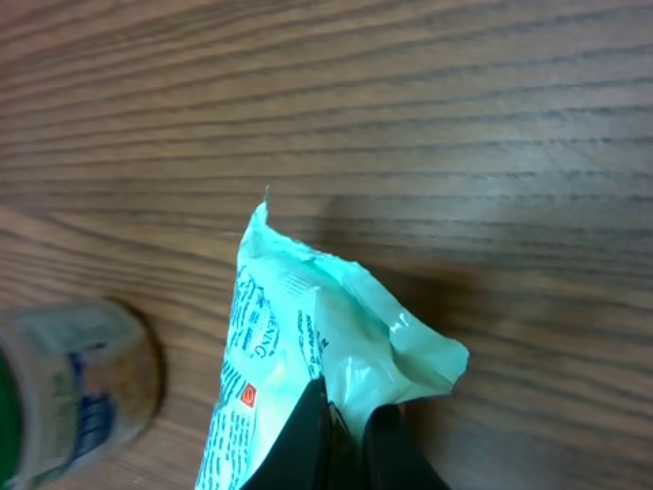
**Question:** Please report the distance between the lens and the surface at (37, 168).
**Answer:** Its depth is about 230 mm.

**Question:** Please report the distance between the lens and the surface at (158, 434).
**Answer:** Its depth is about 200 mm.

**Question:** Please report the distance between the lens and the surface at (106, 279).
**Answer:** Its depth is about 212 mm.

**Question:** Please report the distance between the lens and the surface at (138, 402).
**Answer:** Its depth is about 184 mm.

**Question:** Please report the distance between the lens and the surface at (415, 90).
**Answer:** Its depth is about 152 mm.

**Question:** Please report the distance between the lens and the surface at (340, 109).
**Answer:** Its depth is about 164 mm.

